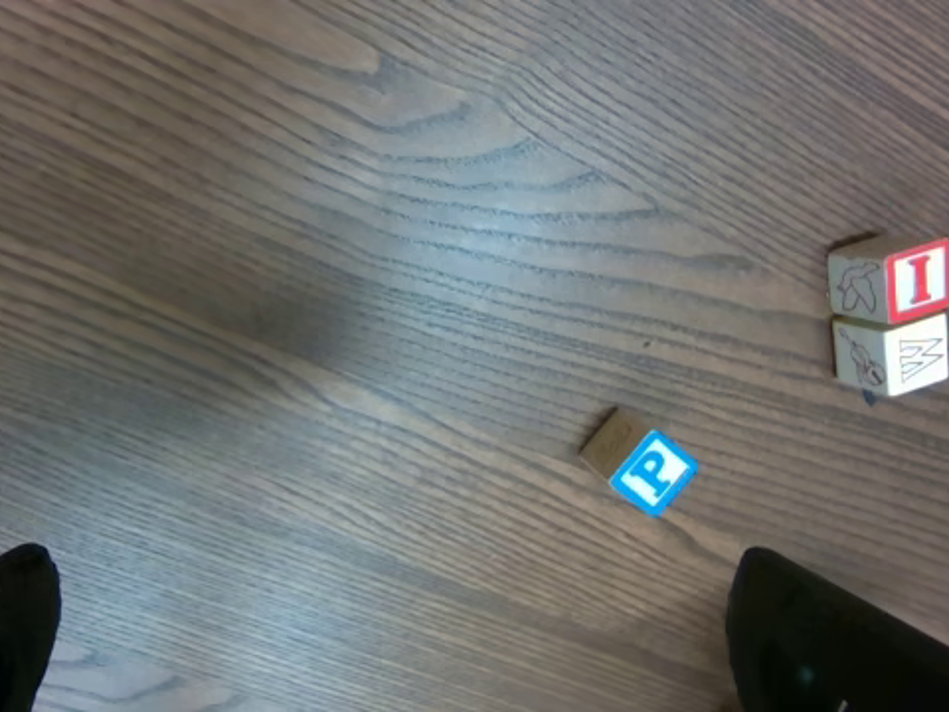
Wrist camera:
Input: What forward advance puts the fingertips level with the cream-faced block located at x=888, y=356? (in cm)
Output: 17.6cm
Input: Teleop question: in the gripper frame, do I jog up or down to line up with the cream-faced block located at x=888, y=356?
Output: down
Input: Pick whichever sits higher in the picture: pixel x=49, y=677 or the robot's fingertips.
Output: the robot's fingertips
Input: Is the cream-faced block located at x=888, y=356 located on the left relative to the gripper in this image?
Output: no
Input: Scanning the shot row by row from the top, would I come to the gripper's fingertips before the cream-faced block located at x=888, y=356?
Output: no
